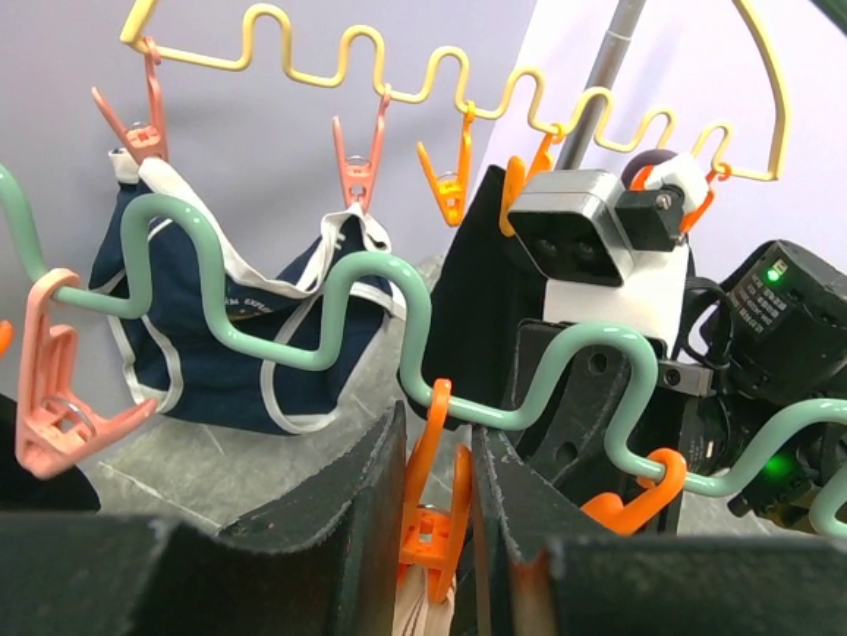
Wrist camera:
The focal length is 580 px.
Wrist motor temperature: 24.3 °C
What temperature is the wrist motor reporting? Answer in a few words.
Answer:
24.3 °C
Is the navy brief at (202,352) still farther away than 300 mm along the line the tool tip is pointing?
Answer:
No
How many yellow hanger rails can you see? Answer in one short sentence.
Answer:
There is one yellow hanger rail.
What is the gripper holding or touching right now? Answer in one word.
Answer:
Clothespin
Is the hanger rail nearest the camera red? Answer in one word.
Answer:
No
